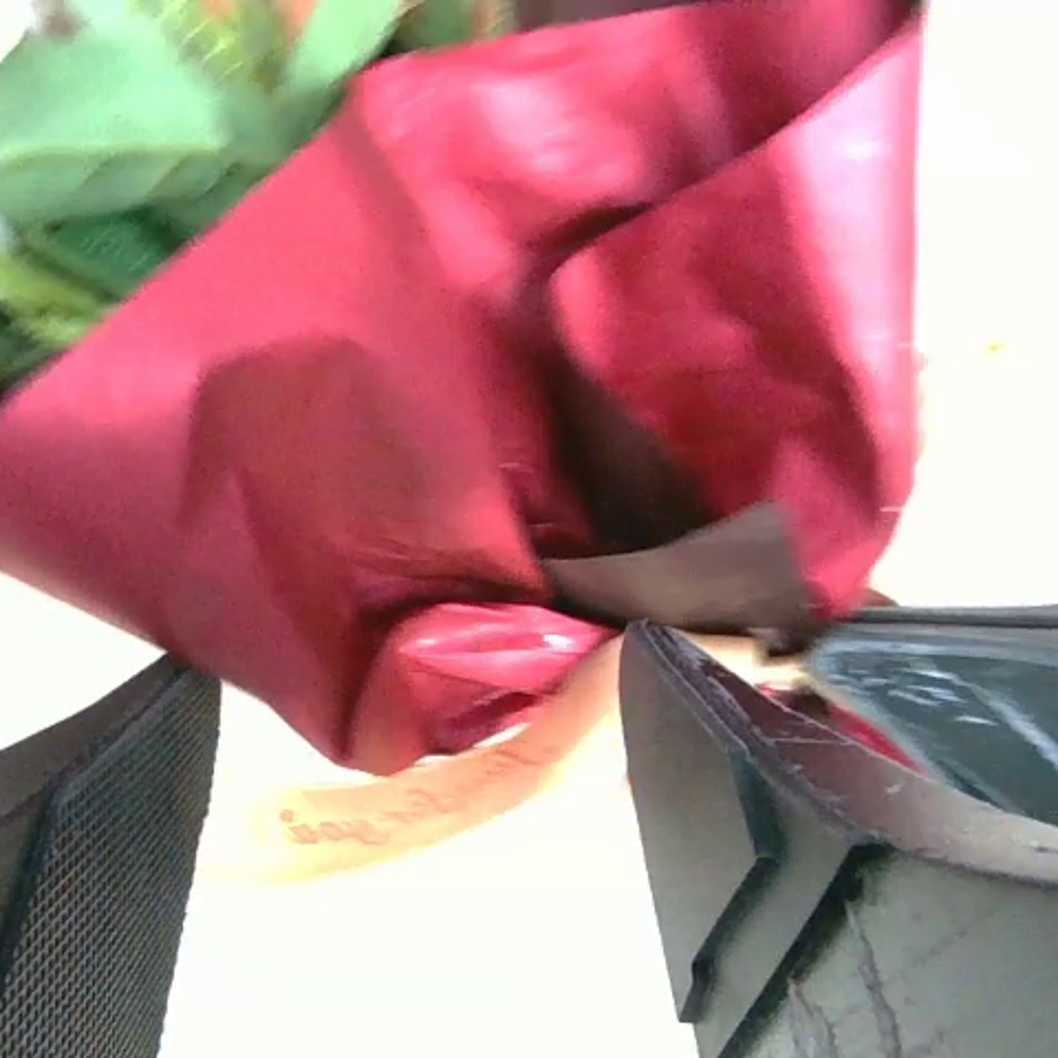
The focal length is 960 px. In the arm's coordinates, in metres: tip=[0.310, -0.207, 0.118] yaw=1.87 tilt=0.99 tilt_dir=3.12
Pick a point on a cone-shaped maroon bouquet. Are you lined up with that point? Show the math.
Cone-shaped maroon bouquet: pixel (563, 406)
Where the gripper would land if it went straight down: (360, 640)
Gap right in the picture ≈ 0.045 m
Gap up in the picture ≈ 0.047 m
Picture right, in the arm's axes = (cos(yaw), sin(yaw)) = (cos(1.87), sin(1.87)) = (-0.295, 0.956)
Picture up, in the arm's axes = (-sin(yaw), cos(yaw)) = (-0.956, -0.295)
Move = gap right × picture right + gap up × picture up = 0.045 × (-0.295, 0.956) + 0.047 × (-0.956, -0.295) = (-0.058, 0.029) m
New position = tip + move = (0.310, -0.207) + (-0.058, 0.029) = (0.252, -0.178) m
Distance to move = √((-0.058)² + 0.029²) = 0.065 m
Lined up (within 0.02 m)? 0.065 ≥ 0.02, so no
